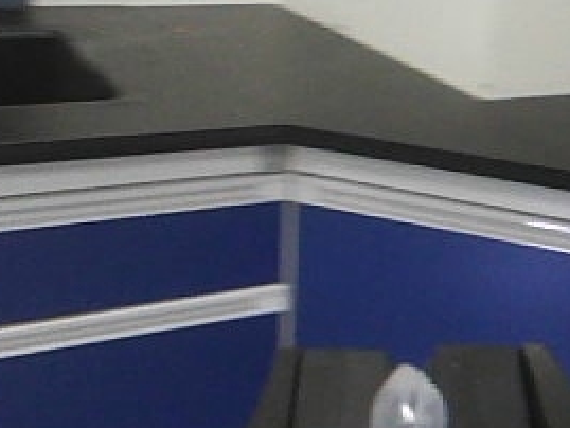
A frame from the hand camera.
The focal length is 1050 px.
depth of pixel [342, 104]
1.26 meters
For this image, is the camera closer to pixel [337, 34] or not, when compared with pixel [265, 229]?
No
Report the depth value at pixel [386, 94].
1.31 meters
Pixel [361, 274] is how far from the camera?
1.21 meters
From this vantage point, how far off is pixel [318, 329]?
1.26 meters
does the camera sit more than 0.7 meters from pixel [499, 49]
Yes
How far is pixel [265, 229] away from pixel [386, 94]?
0.24 meters
